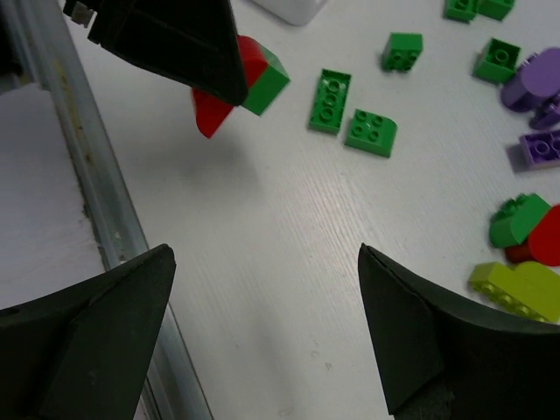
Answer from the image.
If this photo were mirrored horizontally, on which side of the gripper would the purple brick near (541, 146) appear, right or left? Left.
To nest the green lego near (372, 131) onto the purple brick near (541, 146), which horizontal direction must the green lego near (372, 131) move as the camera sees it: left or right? Right.
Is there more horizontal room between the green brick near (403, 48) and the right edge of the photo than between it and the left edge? No.
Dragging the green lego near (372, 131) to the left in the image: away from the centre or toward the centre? Toward the centre.
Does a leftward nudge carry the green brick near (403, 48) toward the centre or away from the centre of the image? Toward the centre.
